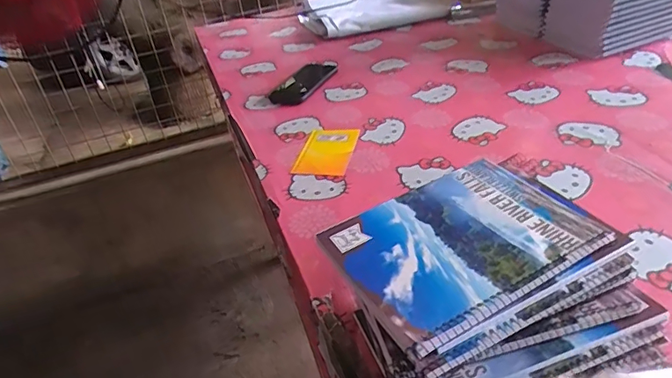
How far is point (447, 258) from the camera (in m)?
0.412
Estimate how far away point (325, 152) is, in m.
0.748
